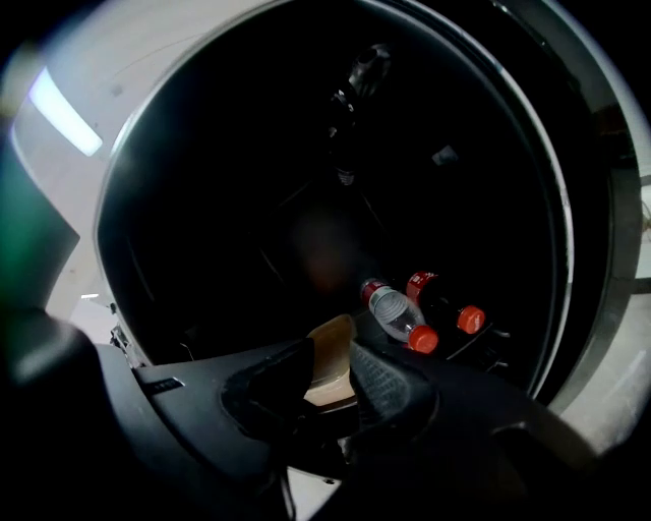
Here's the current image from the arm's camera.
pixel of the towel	not visible
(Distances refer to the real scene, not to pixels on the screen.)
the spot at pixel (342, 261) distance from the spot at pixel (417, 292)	19.5 centimetres
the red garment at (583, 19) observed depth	red garment not found
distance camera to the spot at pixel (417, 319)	19.0 centimetres
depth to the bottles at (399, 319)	20.6 centimetres
